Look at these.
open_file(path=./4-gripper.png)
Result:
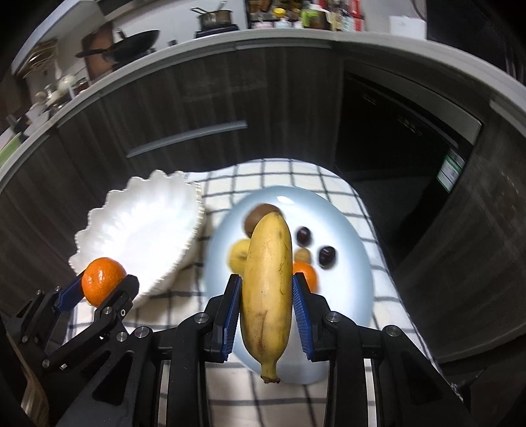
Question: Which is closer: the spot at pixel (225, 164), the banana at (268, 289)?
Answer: the banana at (268, 289)

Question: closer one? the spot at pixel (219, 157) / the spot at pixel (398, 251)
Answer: the spot at pixel (398, 251)

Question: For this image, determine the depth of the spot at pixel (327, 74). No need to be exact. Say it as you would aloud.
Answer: sixty-two centimetres

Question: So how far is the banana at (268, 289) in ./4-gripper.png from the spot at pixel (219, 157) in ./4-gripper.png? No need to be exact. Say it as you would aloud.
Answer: eighty-nine centimetres

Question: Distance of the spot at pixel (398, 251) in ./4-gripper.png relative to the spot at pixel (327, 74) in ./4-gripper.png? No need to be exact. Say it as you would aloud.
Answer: seventy-two centimetres

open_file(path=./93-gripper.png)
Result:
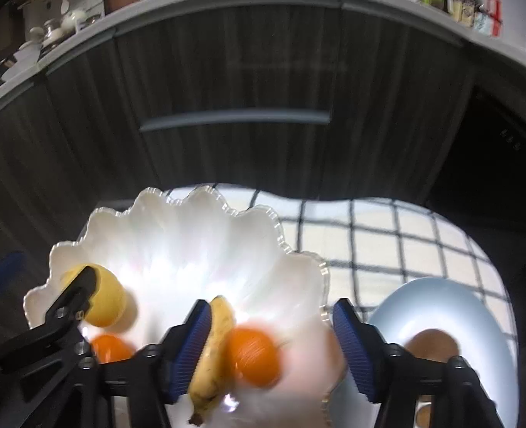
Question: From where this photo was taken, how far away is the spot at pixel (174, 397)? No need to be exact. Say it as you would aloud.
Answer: six centimetres

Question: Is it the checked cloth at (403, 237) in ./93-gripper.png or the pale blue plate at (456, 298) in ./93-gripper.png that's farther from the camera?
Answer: the checked cloth

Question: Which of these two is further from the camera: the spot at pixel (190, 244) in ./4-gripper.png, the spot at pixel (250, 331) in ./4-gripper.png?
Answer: the spot at pixel (190, 244) in ./4-gripper.png

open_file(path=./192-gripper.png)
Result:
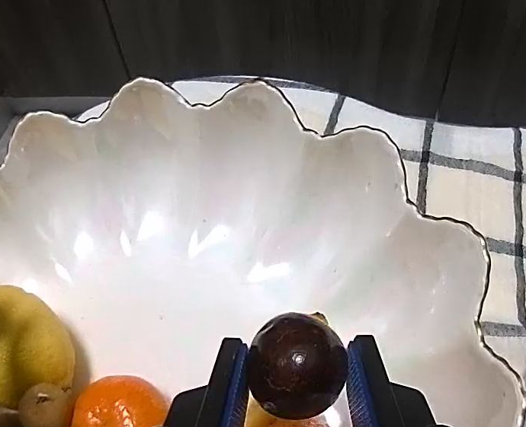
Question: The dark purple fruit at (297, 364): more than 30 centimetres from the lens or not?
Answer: no

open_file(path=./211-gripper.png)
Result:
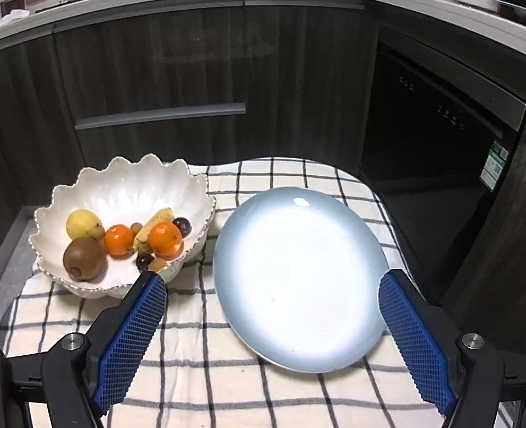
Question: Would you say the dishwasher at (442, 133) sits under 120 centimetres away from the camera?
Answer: yes

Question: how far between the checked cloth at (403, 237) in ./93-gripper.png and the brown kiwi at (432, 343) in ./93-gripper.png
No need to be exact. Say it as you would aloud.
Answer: fifteen centimetres

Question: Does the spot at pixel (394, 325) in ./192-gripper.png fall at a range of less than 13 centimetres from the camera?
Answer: no

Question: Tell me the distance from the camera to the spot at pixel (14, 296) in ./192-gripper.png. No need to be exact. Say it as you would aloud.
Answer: nineteen centimetres

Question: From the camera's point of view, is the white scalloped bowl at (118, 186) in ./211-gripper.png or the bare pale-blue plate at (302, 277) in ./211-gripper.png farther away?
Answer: the white scalloped bowl

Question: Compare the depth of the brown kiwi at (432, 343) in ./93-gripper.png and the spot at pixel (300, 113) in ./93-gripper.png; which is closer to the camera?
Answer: the brown kiwi at (432, 343) in ./93-gripper.png

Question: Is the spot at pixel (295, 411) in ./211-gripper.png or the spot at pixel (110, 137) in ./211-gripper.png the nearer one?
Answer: the spot at pixel (295, 411) in ./211-gripper.png

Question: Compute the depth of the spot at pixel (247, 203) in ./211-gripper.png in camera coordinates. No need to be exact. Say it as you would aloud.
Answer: fifty-two centimetres

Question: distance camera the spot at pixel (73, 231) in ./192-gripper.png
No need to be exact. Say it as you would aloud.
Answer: twenty-five centimetres

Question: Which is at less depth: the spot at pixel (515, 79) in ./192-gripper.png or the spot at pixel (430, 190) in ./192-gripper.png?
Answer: the spot at pixel (430, 190) in ./192-gripper.png

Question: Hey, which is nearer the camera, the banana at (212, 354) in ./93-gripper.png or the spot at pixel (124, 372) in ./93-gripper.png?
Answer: the spot at pixel (124, 372) in ./93-gripper.png

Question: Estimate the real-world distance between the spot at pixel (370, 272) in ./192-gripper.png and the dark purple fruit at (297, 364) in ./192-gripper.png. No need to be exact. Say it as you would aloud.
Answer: eleven centimetres

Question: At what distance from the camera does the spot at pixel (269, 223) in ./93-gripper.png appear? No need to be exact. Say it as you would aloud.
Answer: twenty centimetres

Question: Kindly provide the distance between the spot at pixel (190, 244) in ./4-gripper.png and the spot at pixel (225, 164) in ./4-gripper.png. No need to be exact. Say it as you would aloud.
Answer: seventy-five centimetres

